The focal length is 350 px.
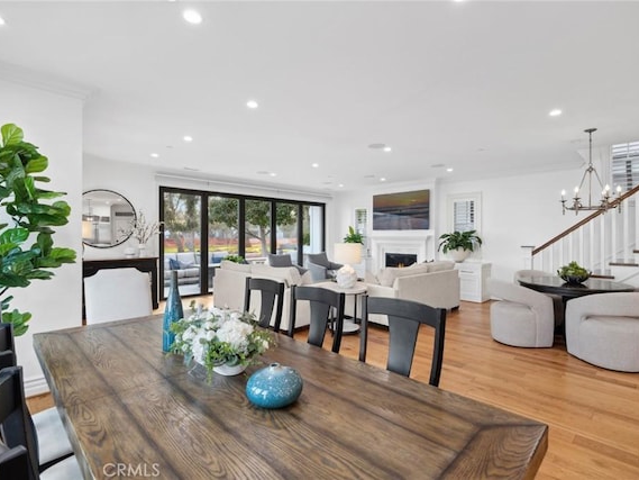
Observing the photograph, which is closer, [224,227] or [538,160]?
[538,160]

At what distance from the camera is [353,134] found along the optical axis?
4.33 meters

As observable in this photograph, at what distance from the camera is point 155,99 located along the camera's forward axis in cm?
328

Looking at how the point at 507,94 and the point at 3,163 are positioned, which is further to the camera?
the point at 507,94

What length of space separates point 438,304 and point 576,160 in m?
3.35

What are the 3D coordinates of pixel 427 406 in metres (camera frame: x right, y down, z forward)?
(0.38, 0.58, 1.19)

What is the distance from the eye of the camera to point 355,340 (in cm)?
420

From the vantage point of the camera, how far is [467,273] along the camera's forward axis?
6729mm

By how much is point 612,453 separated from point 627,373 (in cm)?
159

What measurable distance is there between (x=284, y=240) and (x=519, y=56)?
7.04 metres

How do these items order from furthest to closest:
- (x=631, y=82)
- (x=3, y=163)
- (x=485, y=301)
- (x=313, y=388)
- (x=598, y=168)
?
1. (x=485, y=301)
2. (x=598, y=168)
3. (x=631, y=82)
4. (x=3, y=163)
5. (x=313, y=388)

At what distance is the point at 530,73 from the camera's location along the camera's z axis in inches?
106

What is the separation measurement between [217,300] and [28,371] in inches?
118

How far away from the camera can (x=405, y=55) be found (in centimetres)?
245

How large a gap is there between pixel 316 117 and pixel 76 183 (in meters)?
2.33

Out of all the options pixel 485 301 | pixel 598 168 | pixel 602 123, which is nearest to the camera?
pixel 602 123

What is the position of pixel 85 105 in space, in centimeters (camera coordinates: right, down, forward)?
(-226, -131, 340)

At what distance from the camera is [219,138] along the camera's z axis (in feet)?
15.0

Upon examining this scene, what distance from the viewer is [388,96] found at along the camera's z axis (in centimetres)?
314

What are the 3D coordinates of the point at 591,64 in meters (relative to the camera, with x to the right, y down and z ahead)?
(2.05, -1.32, 2.55)

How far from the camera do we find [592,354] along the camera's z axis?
3327 millimetres

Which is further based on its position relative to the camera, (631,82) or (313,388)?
(631,82)

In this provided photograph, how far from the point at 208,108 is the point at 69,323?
233 cm
